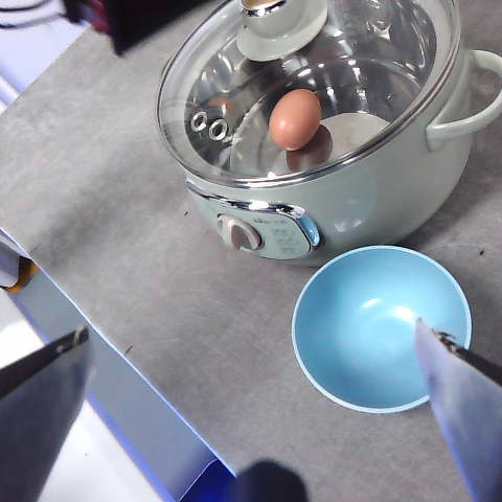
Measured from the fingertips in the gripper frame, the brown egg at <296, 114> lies 3 centimeters right, 3 centimeters up and 31 centimeters forward.
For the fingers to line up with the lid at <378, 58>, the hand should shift 11 centimeters right.
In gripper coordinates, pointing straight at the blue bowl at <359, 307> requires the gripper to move down.
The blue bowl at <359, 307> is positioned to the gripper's right.
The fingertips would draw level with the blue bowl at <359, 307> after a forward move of 22 centimeters.
